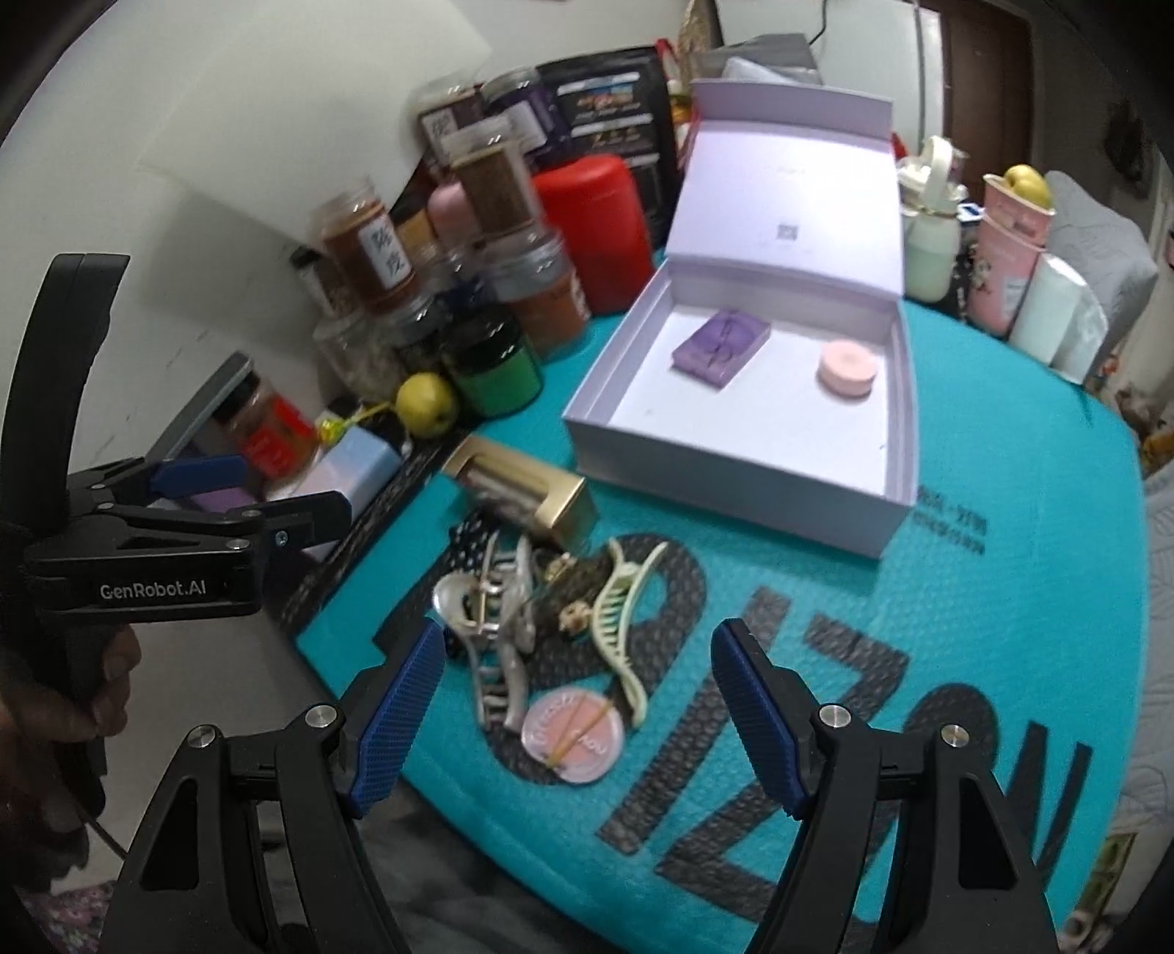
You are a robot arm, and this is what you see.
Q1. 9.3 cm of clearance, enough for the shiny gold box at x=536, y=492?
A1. Yes

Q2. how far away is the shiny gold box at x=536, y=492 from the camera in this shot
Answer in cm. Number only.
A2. 27.5

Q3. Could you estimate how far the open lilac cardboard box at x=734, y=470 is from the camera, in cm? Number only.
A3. 24.8

